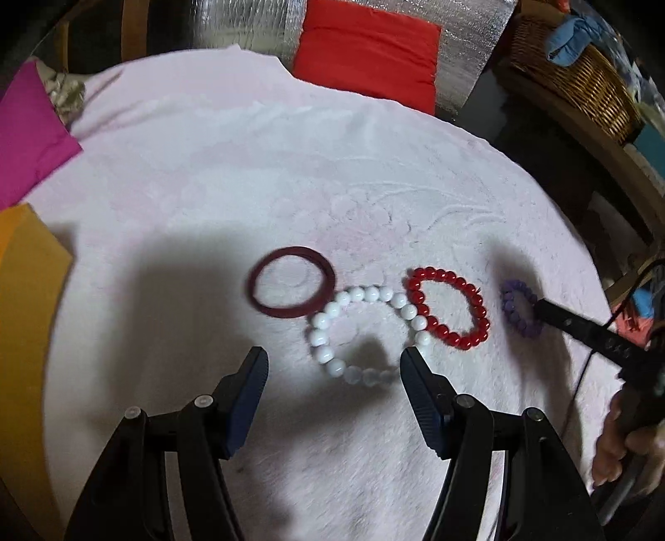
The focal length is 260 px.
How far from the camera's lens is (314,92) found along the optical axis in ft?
1.180

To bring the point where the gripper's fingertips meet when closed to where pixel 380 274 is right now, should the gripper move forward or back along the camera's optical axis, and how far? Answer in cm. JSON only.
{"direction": "forward", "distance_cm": 3.3}

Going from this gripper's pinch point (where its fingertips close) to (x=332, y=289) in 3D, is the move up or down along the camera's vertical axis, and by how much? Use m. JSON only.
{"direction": "up", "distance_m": 0.033}

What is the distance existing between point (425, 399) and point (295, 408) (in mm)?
63

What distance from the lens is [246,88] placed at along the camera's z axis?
0.998 feet

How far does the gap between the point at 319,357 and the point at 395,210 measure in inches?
5.33

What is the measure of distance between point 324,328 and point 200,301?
0.073m

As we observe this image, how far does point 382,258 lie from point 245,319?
9.8cm

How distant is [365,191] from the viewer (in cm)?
20.6

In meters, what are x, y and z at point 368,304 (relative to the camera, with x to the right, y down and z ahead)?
(0.022, 0.011, 0.152)

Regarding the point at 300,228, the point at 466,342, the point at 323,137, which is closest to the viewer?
the point at 466,342

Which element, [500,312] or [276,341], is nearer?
[276,341]

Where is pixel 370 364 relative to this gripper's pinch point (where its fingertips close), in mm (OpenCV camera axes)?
(21, 7, 1)

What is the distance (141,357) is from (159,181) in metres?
0.152

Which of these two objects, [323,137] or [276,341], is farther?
[323,137]

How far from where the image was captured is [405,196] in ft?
0.706

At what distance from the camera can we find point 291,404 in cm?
11.4

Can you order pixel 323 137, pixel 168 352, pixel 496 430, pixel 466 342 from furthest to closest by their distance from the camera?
pixel 323 137 > pixel 466 342 > pixel 168 352 > pixel 496 430

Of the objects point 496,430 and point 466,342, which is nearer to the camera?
point 496,430

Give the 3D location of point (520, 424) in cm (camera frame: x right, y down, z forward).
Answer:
(6.5, 4.8, 6.1)

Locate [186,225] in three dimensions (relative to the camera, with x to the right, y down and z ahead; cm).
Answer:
(-10.2, -4.3, 15.5)

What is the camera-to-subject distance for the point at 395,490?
97mm

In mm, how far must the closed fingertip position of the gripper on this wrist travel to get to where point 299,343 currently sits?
17

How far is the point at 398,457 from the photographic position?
0.107 metres

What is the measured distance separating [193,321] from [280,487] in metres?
0.098

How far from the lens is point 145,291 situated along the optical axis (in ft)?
0.414

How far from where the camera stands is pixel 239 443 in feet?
0.229
